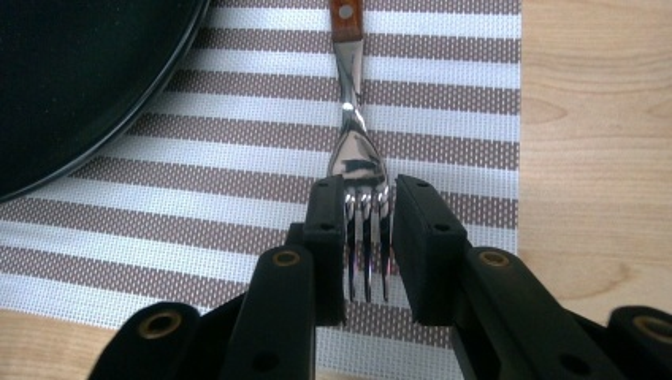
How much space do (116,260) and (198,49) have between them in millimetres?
101

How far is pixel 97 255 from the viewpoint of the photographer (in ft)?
0.484

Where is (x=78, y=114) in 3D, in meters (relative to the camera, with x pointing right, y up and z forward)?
(-0.111, 0.032, 0.147)

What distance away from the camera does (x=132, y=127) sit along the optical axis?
158 millimetres

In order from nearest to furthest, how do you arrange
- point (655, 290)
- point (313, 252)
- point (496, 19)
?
point (313, 252) → point (655, 290) → point (496, 19)

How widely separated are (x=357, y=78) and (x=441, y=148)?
45mm

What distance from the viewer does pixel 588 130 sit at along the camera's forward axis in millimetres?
131

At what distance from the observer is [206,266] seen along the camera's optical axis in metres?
0.140

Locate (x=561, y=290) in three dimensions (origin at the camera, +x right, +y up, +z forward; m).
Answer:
(0.081, -0.036, 0.122)

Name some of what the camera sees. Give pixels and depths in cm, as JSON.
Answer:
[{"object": "striped placemat", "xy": [240, 197], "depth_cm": 14.4}, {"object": "fork", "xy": [360, 159], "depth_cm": 12.1}]

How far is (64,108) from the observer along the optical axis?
0.498 ft

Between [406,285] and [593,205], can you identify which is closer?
[406,285]

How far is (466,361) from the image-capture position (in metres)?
0.070

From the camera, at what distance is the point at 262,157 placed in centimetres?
14.6

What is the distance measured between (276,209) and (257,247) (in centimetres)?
1.7

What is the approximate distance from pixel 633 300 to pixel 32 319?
0.768ft

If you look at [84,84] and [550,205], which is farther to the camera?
[84,84]

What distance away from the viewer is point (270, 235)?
0.139 meters
